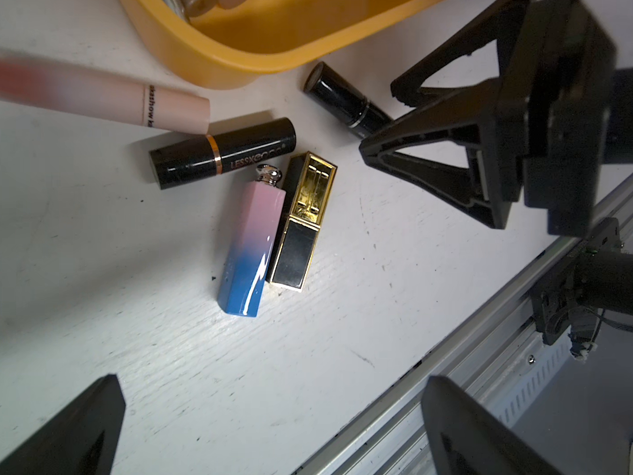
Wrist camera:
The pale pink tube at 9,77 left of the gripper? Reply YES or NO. YES.
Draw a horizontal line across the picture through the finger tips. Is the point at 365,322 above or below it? Above.
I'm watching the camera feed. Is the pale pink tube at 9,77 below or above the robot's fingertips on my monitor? Above.
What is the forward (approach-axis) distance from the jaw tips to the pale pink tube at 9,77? 70 mm.
